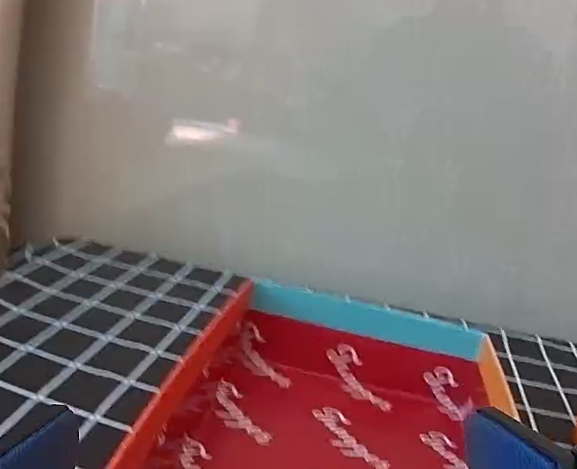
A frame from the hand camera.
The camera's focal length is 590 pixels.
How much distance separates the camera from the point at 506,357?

48.4 centimeters.

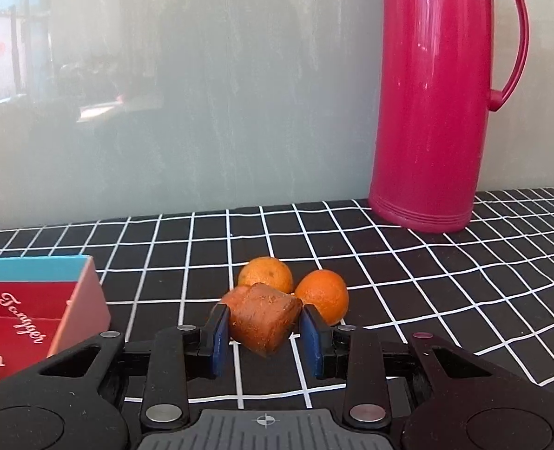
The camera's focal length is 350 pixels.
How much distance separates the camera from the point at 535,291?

25.6 centimeters.

